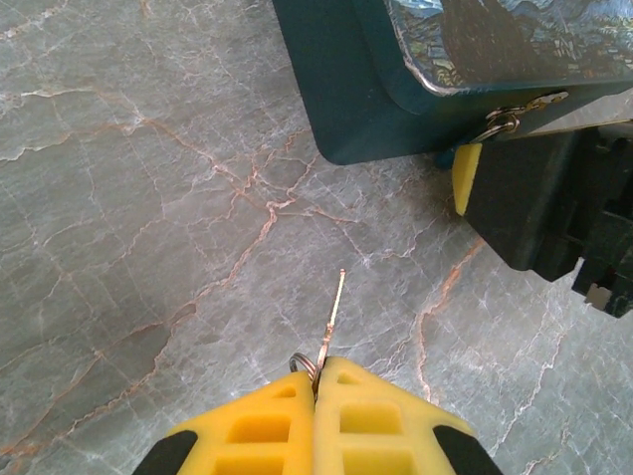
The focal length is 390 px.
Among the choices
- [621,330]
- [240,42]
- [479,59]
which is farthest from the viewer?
[621,330]

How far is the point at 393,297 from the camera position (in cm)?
19.6

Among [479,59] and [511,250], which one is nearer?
[479,59]

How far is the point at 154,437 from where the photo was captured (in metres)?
0.139

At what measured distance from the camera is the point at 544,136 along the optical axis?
145mm

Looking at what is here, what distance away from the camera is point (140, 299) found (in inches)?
5.78

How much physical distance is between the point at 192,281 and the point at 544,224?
0.466 feet

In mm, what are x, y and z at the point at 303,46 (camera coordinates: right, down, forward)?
(-6, -91, 186)

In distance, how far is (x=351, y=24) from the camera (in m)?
0.150

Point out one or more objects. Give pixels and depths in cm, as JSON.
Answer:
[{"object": "blue-and-yellow swirl-painted rectangular box", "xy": [365, 109], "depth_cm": 15.6}]

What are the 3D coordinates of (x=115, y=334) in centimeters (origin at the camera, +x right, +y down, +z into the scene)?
(-7.3, 3.5, 14.1)

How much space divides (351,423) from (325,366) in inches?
0.66

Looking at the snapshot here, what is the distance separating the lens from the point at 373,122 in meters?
0.158

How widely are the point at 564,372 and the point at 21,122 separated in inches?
11.98

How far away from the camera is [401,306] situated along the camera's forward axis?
7.77 inches

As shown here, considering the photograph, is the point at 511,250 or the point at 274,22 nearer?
the point at 511,250

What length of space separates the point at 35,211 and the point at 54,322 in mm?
40

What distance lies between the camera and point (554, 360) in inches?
9.32
